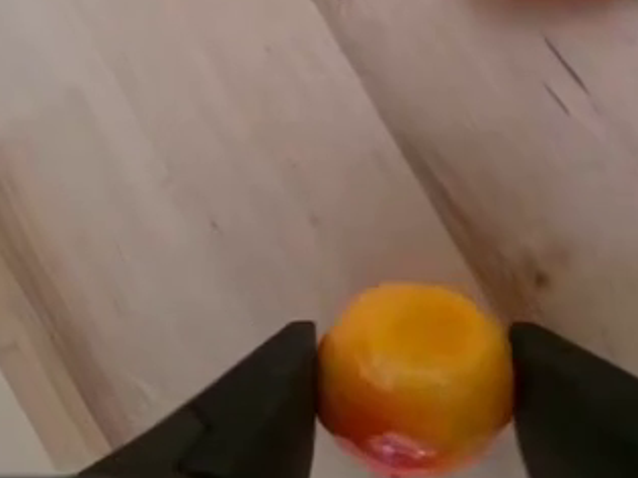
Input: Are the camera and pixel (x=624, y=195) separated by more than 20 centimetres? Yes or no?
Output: no
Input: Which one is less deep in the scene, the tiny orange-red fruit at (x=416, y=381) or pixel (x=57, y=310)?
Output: the tiny orange-red fruit at (x=416, y=381)
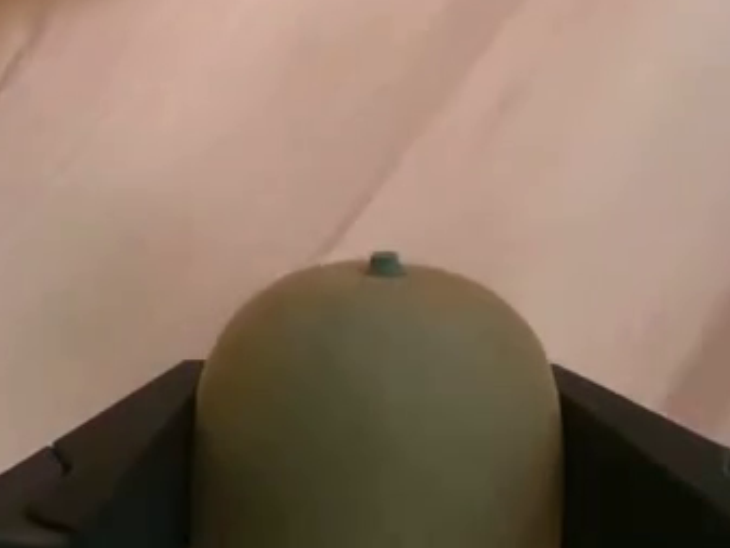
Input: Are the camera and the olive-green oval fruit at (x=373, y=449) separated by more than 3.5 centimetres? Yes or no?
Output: yes
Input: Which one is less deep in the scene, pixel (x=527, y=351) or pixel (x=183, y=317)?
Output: pixel (x=527, y=351)
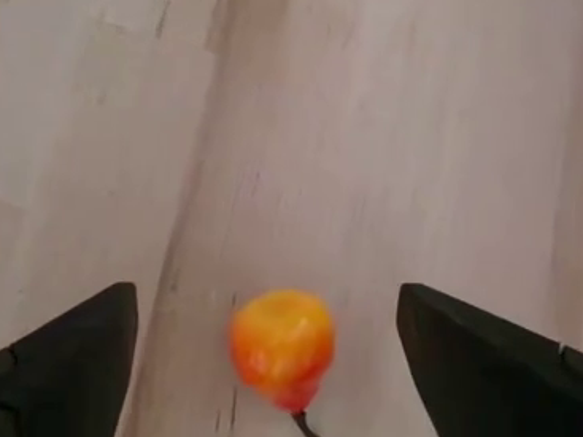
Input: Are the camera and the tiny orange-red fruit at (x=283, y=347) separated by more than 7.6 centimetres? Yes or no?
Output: yes
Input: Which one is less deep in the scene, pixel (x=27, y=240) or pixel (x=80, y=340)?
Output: pixel (x=80, y=340)
